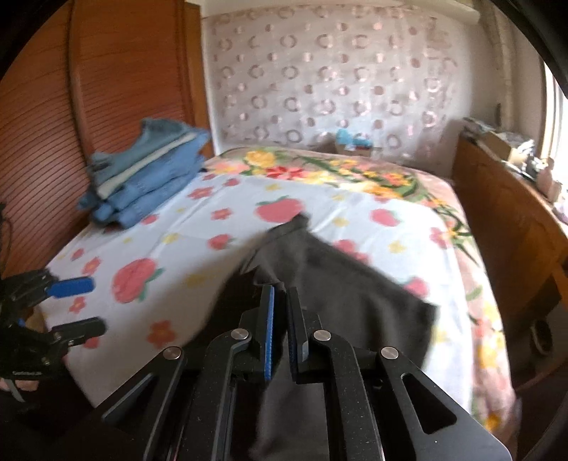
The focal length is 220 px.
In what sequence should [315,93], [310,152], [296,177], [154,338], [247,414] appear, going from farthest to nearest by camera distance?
[315,93], [310,152], [296,177], [154,338], [247,414]

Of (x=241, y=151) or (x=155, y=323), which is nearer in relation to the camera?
(x=155, y=323)

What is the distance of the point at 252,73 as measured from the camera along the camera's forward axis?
5.409ft

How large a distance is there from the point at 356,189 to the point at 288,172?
1.273ft

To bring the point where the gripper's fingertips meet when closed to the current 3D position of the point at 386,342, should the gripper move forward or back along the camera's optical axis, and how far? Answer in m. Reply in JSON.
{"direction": "forward", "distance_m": 0.035}

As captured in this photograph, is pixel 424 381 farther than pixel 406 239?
No

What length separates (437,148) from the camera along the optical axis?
1.472 meters

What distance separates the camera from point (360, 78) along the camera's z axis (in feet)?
4.640

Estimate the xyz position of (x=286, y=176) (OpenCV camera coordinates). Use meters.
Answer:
(0.048, -0.308, 1.128)

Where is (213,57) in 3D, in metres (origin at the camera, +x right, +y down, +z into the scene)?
(-0.644, -1.782, 1.597)

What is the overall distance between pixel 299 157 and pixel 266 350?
4.433 ft

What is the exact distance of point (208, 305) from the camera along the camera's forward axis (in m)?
0.218

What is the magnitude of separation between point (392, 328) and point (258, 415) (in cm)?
14.3

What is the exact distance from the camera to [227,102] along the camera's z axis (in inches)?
74.75

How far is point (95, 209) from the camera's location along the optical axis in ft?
0.995

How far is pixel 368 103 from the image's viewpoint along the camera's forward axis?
1542mm

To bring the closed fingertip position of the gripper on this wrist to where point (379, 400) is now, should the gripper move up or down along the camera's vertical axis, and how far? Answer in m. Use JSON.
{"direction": "down", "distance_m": 0.017}

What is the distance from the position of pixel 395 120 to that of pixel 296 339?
205.3 centimetres

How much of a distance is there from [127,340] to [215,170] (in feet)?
3.491

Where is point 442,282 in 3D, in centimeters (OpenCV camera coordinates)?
(20.8, 6.0, 21.3)

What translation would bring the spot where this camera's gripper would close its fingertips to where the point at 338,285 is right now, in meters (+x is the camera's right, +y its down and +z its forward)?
(0.065, 0.018, 0.097)

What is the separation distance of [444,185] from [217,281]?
139.9 centimetres

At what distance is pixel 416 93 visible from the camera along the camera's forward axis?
1277 millimetres

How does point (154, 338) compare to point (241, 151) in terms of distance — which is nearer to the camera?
point (154, 338)

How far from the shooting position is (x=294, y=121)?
1.860 m

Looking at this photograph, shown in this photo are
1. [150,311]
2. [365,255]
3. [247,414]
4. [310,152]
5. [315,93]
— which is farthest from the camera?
[315,93]

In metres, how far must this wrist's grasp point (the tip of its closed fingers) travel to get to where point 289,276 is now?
0.102
